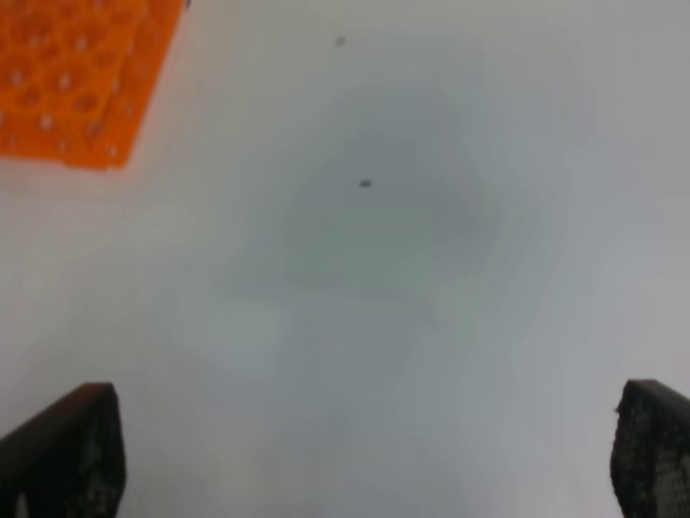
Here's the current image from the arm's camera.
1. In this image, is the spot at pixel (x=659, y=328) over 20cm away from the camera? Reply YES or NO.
YES
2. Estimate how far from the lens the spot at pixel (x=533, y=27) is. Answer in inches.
Approx. 19.2in
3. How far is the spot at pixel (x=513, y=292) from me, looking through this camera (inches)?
Approx. 15.5in
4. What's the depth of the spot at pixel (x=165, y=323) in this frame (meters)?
Approx. 0.388m
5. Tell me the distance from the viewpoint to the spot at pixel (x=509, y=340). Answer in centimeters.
Approx. 38.0cm
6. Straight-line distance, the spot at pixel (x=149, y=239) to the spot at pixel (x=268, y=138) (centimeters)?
Approx. 10.4cm
